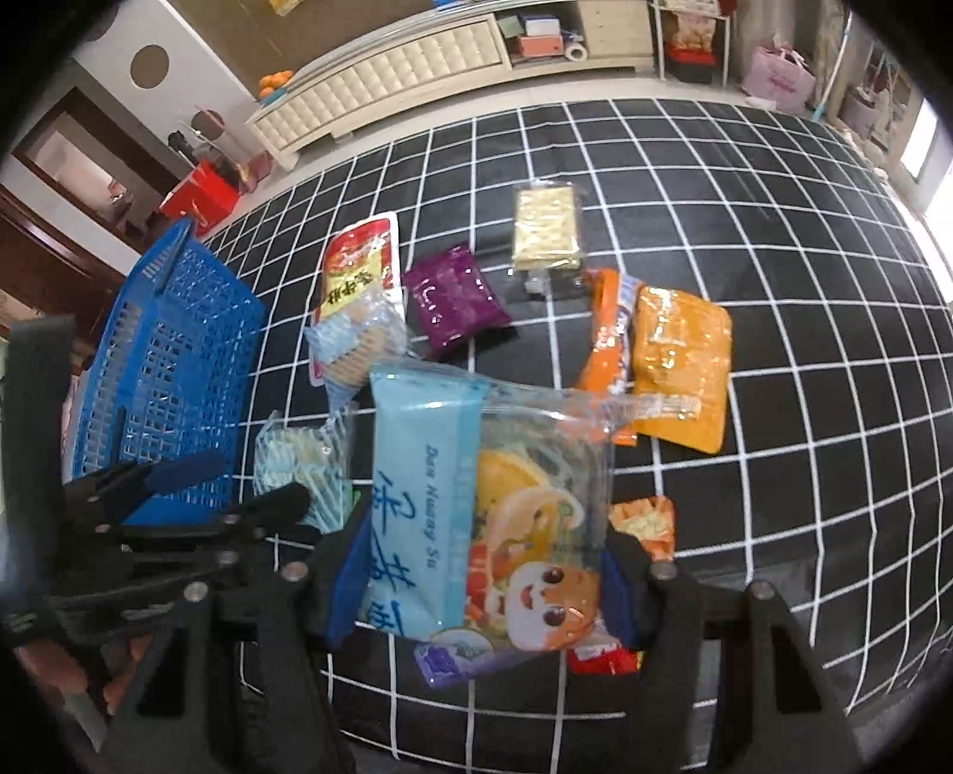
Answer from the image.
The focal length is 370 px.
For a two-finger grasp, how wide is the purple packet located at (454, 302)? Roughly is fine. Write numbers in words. Forty-eight millimetres
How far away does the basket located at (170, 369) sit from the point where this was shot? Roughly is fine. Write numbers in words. One hundred ninety-four millimetres
